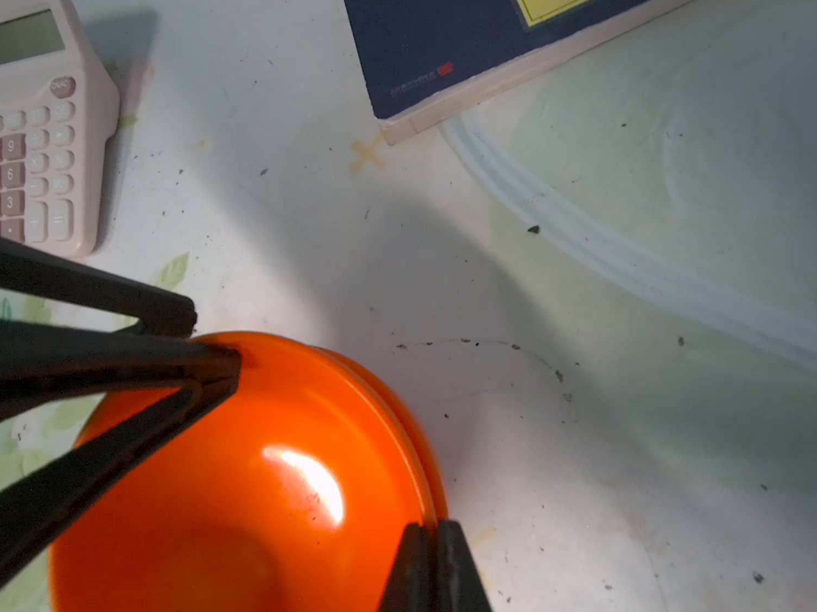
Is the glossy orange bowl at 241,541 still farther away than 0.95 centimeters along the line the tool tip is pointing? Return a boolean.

True

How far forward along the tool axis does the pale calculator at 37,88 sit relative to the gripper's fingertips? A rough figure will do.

Around 20 centimeters.

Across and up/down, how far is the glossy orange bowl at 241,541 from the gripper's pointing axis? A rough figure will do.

7 centimeters left / 4 centimeters down.

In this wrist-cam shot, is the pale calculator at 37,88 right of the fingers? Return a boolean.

False

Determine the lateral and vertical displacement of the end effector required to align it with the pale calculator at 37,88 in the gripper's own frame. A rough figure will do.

24 centimeters left / 11 centimeters up.

